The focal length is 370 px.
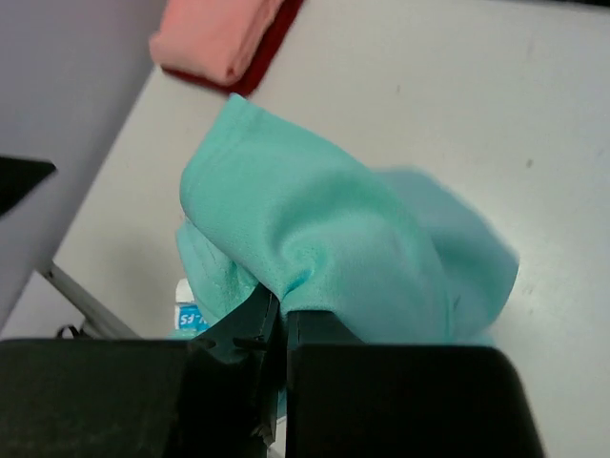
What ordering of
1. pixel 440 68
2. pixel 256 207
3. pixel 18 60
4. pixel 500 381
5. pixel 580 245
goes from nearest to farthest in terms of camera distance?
pixel 500 381
pixel 256 207
pixel 580 245
pixel 440 68
pixel 18 60

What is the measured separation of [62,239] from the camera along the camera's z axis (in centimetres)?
78.0

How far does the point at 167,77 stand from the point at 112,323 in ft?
1.587

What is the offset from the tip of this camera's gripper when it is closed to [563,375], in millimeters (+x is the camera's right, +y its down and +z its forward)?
(286, 135, 249)

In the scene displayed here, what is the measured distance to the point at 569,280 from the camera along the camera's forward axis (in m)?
0.416

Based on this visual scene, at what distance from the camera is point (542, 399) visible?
1.316ft

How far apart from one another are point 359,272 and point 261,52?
612mm

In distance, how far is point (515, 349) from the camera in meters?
0.420

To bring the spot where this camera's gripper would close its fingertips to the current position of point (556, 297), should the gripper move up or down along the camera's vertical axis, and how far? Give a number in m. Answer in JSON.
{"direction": "down", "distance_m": 0.054}

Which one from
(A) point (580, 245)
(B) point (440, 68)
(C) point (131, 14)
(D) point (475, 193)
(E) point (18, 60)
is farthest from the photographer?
(C) point (131, 14)

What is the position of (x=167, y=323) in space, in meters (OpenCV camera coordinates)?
(-0.226, 0.146, 0.609)

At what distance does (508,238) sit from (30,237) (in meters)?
0.838

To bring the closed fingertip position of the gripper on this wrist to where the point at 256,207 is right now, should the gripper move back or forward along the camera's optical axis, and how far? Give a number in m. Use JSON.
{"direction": "back", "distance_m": 0.022}

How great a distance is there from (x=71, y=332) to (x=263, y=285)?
0.706m

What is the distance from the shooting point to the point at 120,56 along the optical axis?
73.0 centimetres

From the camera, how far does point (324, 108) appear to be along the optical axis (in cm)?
58.6

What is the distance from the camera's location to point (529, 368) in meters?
0.412

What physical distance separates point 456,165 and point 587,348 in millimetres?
256

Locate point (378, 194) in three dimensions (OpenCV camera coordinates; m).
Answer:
(0.028, -0.016, 0.145)

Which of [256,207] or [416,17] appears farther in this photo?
[416,17]

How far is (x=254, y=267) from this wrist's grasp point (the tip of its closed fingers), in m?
0.032

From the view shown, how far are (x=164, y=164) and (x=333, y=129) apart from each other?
329 mm

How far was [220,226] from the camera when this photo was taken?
0.426ft

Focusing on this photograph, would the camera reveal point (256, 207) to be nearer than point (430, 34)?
Yes

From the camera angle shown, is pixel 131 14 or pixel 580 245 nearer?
pixel 580 245

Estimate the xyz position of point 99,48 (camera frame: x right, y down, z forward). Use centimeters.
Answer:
(-38.7, -35.1, 69.4)

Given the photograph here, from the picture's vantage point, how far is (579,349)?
0.398 metres
